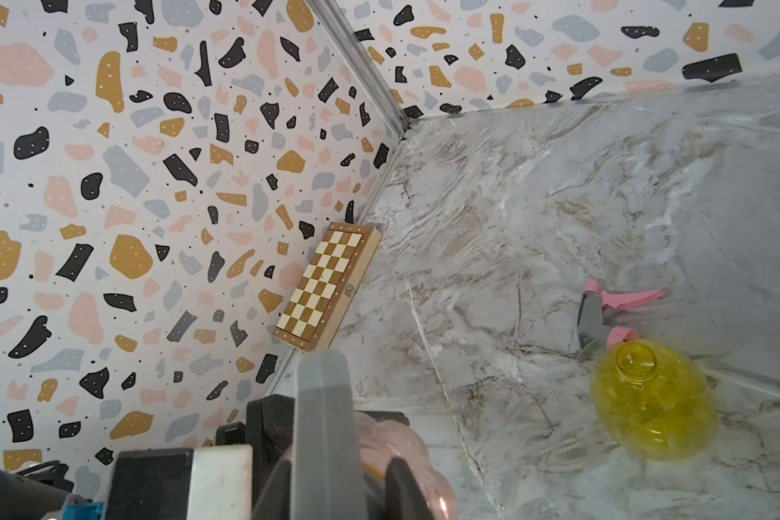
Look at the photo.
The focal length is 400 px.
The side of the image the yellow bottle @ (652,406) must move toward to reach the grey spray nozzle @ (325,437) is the left.
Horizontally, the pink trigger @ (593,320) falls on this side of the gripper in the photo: right
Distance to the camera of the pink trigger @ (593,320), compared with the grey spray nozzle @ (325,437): farther.
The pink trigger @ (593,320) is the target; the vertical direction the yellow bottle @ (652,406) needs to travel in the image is up.
